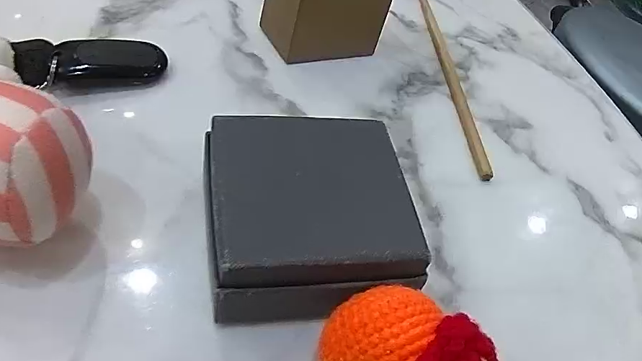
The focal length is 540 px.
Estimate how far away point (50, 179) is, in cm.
14.1
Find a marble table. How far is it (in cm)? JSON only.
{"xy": [559, 235], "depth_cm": 25.4}
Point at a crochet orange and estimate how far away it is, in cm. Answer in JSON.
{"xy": [378, 354], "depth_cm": 14.8}
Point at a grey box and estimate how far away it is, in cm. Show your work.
Position in the image: (305, 214)
Edge pixels: (206, 221), (415, 208)
Apparent size = √((415 − 206)² + (221 − 208)²) = 209 px
Physical size ≈ 7.2 cm
Depth = focal length × physical size ÷ apparent size = 540 × 7.2 ÷ 209 = 18.6 cm
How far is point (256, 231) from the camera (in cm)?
16.2
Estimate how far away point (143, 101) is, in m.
0.23
